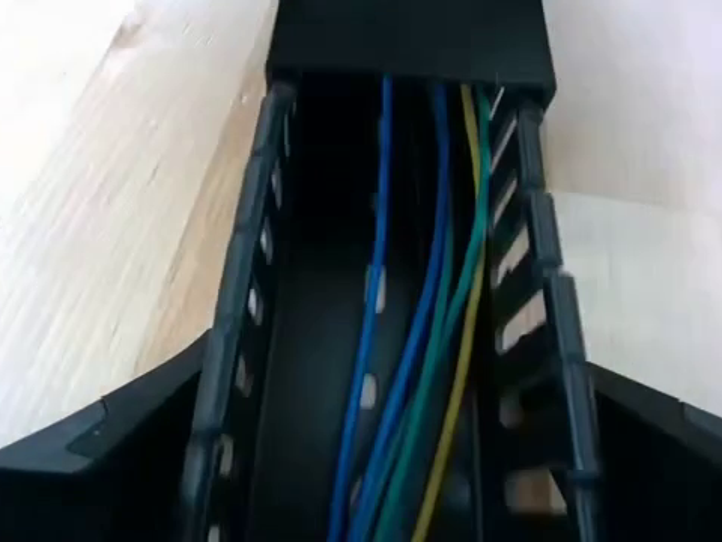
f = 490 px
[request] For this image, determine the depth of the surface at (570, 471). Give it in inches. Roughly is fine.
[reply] 3 inches
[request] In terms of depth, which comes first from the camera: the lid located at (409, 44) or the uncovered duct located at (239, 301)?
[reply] the uncovered duct
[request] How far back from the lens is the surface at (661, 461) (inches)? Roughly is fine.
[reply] 3 inches
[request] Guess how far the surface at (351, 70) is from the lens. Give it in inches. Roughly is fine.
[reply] 4 inches
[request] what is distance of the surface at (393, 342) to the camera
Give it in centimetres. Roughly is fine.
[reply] 12 centimetres
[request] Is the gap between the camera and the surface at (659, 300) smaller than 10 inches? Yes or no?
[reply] yes
